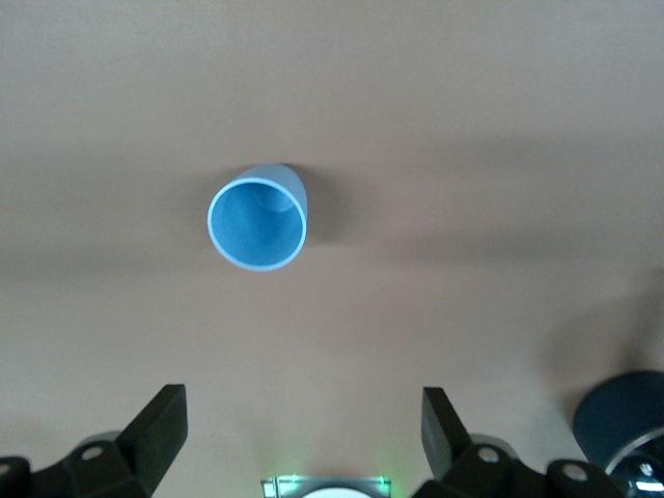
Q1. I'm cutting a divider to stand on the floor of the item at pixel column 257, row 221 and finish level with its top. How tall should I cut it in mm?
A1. 100mm

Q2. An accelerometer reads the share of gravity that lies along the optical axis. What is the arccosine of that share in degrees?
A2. 25°

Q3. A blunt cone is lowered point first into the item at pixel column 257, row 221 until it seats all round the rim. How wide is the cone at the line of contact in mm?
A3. 74mm

